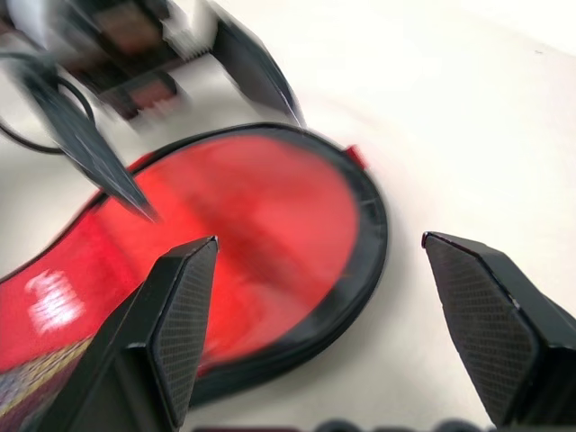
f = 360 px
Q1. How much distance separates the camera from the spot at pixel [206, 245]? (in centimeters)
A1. 9 cm

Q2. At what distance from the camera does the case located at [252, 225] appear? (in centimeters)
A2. 22 cm

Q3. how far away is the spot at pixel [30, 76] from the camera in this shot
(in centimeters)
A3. 14 cm

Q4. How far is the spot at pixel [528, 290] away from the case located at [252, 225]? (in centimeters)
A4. 16 cm

